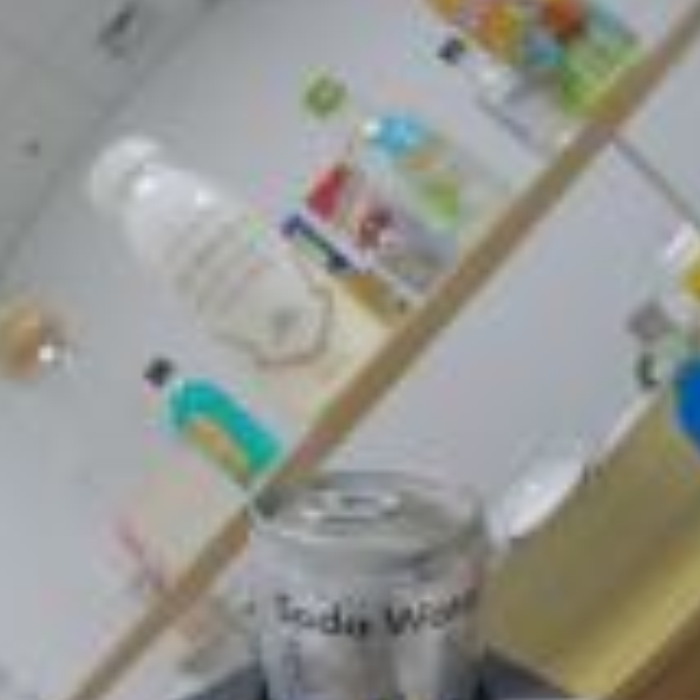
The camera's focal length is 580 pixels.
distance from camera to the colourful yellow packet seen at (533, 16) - 203 mm
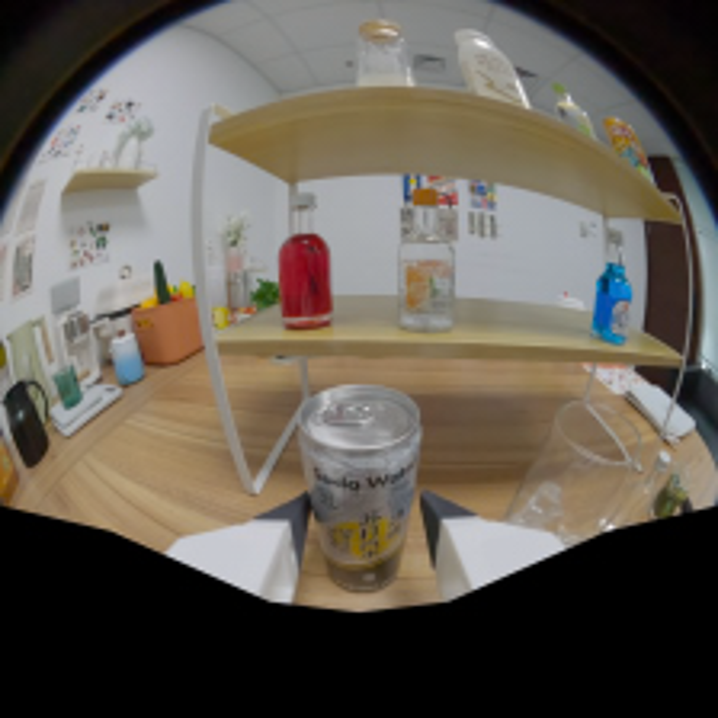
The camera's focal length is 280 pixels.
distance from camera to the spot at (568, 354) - 151 mm
